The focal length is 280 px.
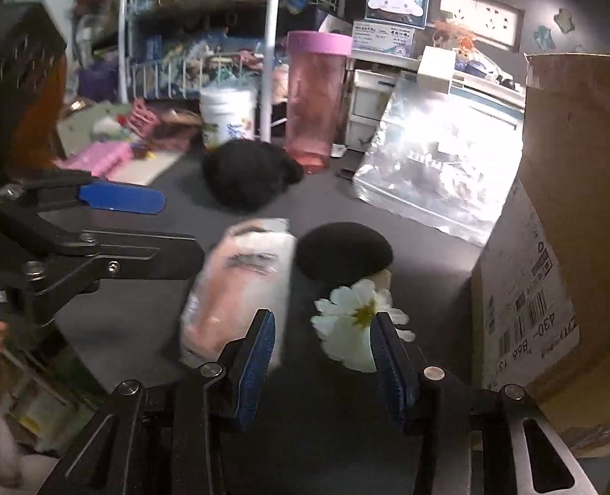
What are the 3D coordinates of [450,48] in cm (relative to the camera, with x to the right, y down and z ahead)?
(20.2, -28.3, 28.6)

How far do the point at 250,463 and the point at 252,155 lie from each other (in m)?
0.238

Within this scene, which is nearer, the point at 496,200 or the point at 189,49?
the point at 496,200

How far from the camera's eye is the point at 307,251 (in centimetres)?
20.4

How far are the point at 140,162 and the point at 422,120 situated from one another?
370mm

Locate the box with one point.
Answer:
(594, 209)

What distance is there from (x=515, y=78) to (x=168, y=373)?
2.017 ft

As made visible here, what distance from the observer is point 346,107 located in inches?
14.59

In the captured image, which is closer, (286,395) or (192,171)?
(286,395)

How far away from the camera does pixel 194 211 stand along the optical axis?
10.03 inches

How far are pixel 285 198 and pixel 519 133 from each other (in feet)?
1.021

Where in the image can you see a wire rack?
(227, 25)

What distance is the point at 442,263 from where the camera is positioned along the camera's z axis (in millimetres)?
219

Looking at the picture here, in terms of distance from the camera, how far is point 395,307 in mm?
182

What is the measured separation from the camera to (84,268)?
6.8 cm

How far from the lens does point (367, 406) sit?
12.9cm

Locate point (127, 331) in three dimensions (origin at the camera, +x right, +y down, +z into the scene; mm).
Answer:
(-115, 54, 150)

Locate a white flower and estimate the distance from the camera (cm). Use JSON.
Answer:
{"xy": [355, 319], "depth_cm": 14.5}

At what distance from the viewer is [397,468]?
0.333 feet

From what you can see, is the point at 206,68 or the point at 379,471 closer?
the point at 379,471
